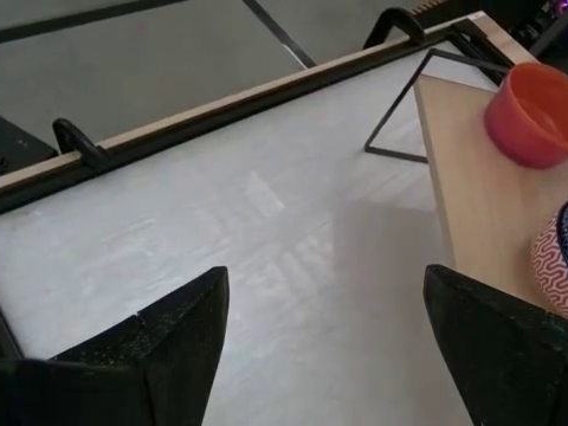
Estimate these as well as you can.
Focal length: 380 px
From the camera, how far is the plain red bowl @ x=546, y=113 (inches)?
16.8
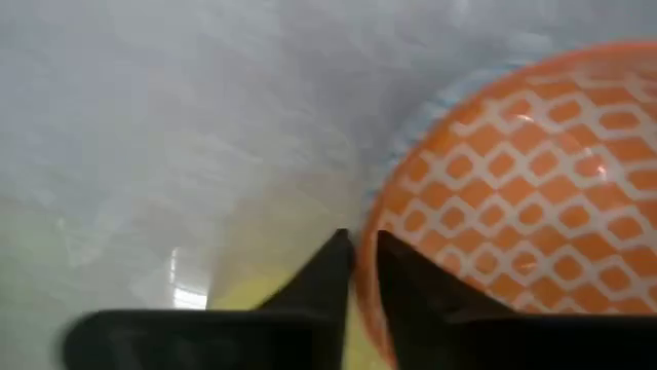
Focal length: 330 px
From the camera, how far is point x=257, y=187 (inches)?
5.9
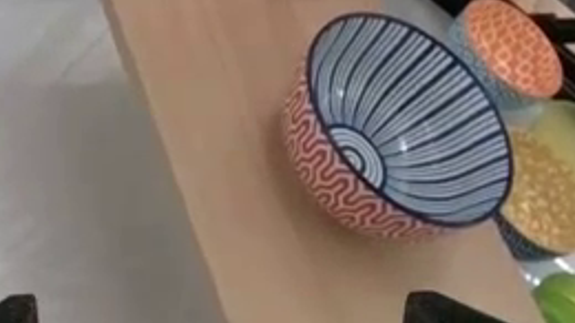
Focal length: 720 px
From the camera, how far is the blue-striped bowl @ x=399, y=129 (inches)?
15.8
